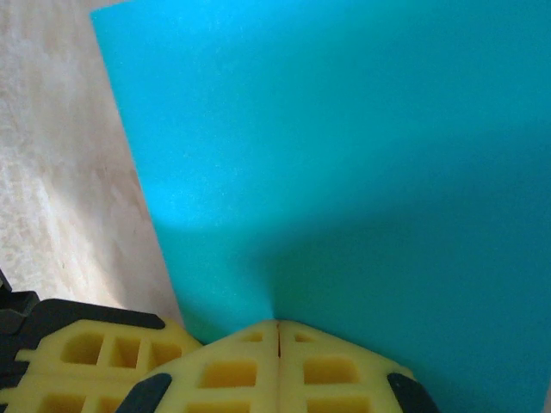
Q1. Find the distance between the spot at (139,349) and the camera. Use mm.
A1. approximately 105 millimetres

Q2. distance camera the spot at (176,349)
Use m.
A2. approximately 0.111 metres

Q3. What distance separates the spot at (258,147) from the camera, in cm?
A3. approximately 7.9 centimetres

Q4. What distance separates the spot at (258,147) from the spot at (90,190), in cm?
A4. approximately 12.9 centimetres

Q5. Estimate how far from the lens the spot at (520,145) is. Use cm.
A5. approximately 4.9 centimetres

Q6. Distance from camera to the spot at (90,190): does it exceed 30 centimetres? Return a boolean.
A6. false

